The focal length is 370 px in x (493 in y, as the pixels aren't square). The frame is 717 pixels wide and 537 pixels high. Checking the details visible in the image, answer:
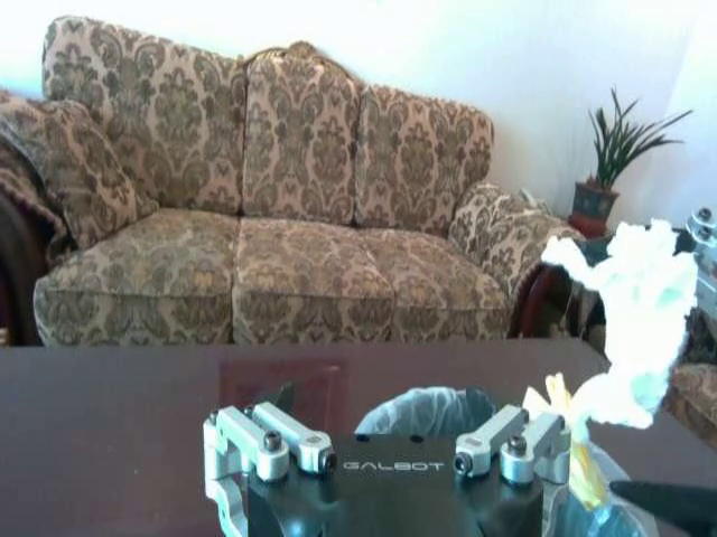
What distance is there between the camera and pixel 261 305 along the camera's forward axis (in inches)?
46.82

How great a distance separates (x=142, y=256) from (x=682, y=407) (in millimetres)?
1776

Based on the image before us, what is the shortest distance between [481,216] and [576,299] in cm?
51.0

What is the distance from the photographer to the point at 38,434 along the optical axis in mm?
572

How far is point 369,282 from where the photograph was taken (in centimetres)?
132.9

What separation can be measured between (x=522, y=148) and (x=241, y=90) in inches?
70.13

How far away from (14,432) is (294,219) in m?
1.25

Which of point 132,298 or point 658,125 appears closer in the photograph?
point 132,298

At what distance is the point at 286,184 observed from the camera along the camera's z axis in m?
1.72

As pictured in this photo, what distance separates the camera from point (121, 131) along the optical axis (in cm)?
149.3

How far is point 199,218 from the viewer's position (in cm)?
152.5

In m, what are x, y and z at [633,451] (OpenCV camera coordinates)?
(0.585, 0.296, 0.783)

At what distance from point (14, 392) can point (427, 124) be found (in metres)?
1.71

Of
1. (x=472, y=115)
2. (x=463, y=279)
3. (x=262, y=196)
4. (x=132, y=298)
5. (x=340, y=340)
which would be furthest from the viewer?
(x=472, y=115)

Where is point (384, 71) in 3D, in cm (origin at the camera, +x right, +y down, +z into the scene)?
(12.0, -84.1, 205.2)

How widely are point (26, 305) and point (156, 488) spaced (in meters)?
0.88

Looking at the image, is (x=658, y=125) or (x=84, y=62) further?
(x=658, y=125)

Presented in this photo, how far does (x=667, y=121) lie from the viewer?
2642mm

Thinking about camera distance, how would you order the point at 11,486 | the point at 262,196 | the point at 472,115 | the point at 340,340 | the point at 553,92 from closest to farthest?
the point at 11,486, the point at 340,340, the point at 262,196, the point at 472,115, the point at 553,92

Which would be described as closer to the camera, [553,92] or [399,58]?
[399,58]

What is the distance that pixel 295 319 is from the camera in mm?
1222

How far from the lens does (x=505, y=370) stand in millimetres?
955

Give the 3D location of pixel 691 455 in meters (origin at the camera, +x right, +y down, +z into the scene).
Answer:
(0.735, 0.314, 0.811)
